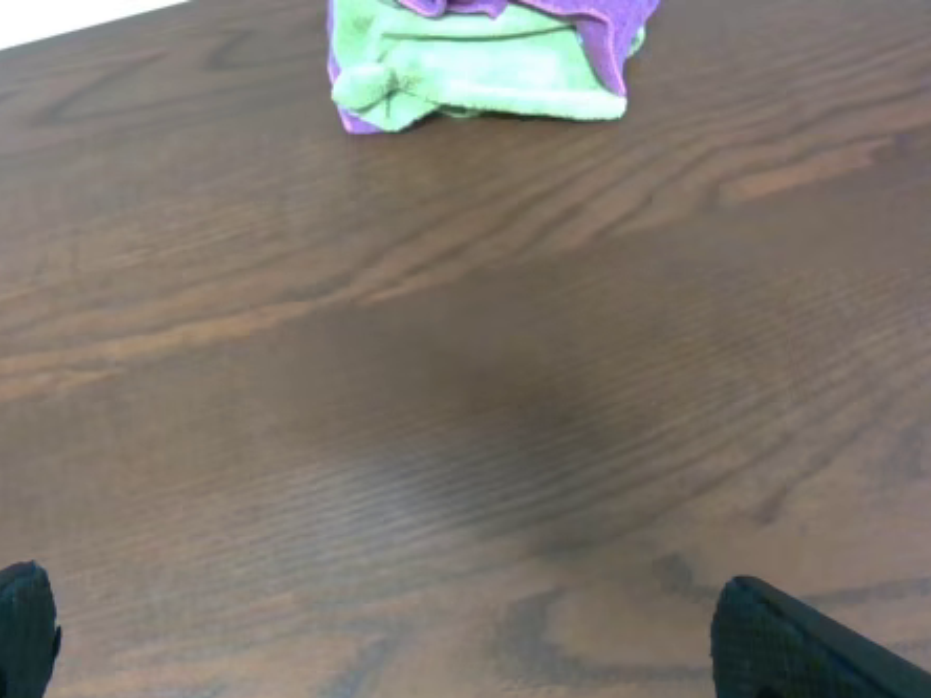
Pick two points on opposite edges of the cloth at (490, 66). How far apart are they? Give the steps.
True size ≈ 16.3 cm
Edges: (330, 66), (588, 66)
Size in the image = 588 - 330 = 258 px
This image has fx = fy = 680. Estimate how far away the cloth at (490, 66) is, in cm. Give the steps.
Depth = focal length * true size / size in the image = 680 * 16.3 / 258 = 43.0 cm
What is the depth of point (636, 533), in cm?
31.5
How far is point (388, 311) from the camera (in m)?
0.389
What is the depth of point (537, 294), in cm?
38.4
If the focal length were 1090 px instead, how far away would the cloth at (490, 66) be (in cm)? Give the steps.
Depth = focal length * true size / size in the image = 1090 * 16.3 / 258 = 68.9 cm
